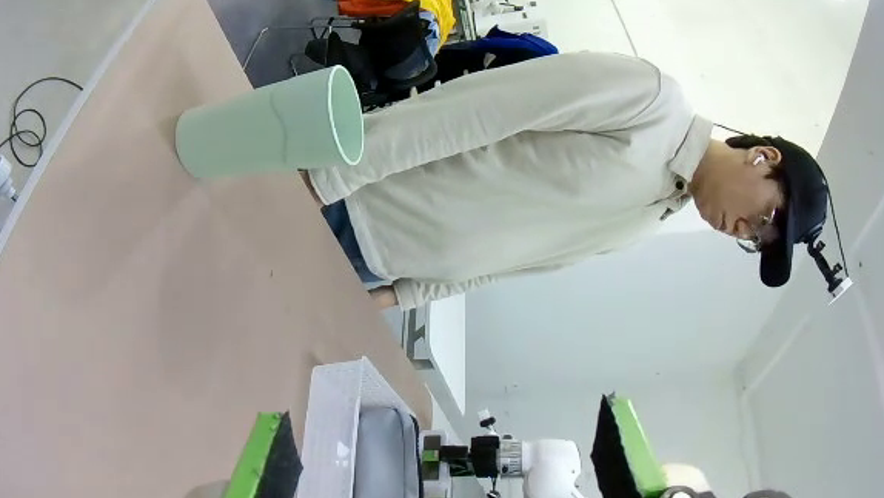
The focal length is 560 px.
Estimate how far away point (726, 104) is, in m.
3.57
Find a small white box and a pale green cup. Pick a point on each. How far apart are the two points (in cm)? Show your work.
Small white box: pixel (344, 386), depth ≈ 69.9 cm
Pale green cup: pixel (299, 122), depth ≈ 43.3 cm
Offset in the image plane ≈ 27.7 cm
Depth offset = 69.9 - 43.3 = 26.6 cm
Straight-line distance = sqrt(offset in the image plane^2 + depth offset^2) = sqrt(27.7^2 + 26.6^2) = 38.4 cm
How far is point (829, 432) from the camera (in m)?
2.15
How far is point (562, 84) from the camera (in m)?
0.81
